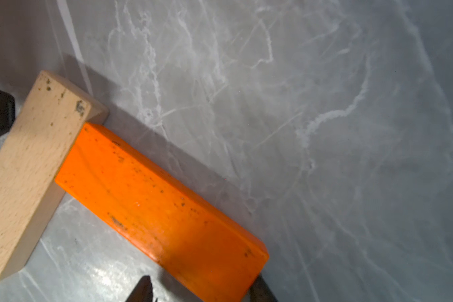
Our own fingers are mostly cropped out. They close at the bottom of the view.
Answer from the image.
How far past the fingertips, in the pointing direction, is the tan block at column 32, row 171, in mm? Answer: Estimated 26 mm.
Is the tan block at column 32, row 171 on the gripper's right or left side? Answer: Left, judging by the image.
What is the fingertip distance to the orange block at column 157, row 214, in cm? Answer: Something like 3.5 cm.
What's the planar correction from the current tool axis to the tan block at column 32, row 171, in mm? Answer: The in-plane displacement from the gripper axis to the tan block at column 32, row 171 amounts to 77 mm to the left and 38 mm up.
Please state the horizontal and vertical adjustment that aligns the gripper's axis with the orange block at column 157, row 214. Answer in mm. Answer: The gripper should go 19 mm to the left and 27 mm up.
